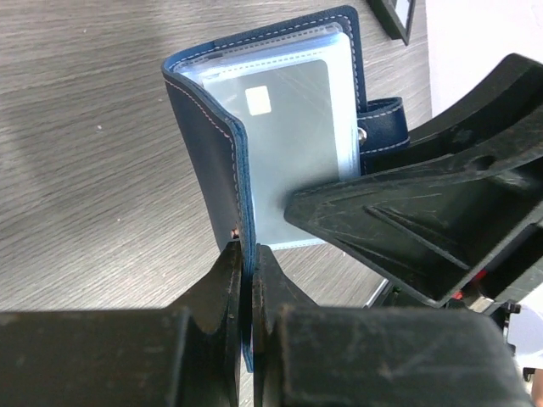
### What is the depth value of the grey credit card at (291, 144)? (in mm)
151 mm.

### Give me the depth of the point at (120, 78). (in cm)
20.3 cm.

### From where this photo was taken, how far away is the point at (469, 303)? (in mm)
166 mm.

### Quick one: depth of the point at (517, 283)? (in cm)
15.3 cm.

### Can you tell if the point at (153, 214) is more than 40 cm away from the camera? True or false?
False.

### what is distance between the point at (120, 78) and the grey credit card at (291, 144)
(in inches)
4.6 in.

